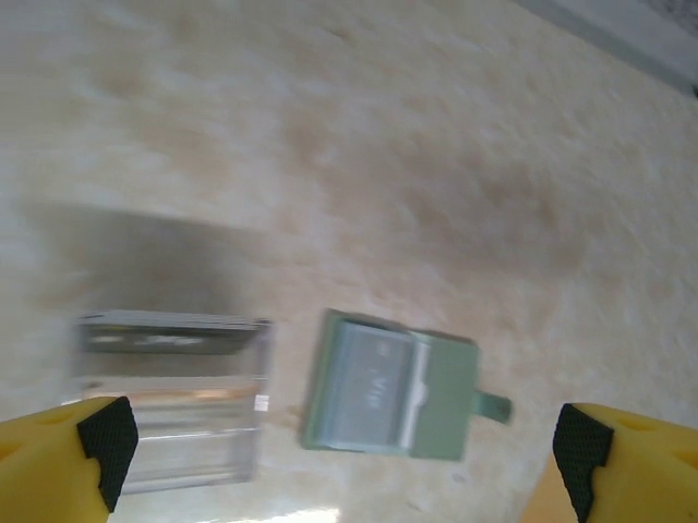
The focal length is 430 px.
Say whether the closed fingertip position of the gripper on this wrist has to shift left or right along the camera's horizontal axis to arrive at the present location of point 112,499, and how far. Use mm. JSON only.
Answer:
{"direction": "left", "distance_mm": 48}

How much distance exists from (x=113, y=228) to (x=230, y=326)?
0.12m

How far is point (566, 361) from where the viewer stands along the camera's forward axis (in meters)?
0.46

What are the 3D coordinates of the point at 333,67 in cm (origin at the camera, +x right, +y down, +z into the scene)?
(-0.7, -16.5, 35.5)

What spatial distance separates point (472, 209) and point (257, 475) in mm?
297

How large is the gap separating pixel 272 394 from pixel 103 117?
224 mm

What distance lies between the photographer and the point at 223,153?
31.2cm

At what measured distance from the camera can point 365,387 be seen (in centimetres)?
33.9

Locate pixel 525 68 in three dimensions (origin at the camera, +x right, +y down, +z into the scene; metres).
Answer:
(0.196, -0.211, 0.456)

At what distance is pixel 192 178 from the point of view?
11.88 inches

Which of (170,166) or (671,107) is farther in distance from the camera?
(671,107)

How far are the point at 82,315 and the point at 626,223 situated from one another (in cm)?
57.8

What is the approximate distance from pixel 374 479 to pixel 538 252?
0.920ft

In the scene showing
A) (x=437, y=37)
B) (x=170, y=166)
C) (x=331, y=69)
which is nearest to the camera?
(x=170, y=166)

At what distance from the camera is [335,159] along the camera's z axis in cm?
35.1

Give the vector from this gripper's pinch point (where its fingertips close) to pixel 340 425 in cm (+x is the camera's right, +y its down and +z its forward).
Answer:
(-0.2, 8.9, 23.5)

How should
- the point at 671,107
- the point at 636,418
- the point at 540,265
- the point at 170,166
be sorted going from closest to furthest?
1. the point at 636,418
2. the point at 170,166
3. the point at 540,265
4. the point at 671,107

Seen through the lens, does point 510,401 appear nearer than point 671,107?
Yes

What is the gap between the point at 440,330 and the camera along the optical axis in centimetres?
38.9

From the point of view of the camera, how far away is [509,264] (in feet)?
1.42

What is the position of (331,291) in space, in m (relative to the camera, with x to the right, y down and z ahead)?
(-0.009, 0.021, 0.344)

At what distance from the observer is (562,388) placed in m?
0.46

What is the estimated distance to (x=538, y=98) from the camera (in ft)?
1.52

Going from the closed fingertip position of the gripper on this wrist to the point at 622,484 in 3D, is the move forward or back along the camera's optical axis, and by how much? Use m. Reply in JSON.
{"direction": "back", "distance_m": 0.021}

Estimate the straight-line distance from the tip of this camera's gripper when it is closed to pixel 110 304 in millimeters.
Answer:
236

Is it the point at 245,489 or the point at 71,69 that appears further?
the point at 245,489

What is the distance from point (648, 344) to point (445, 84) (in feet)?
1.35
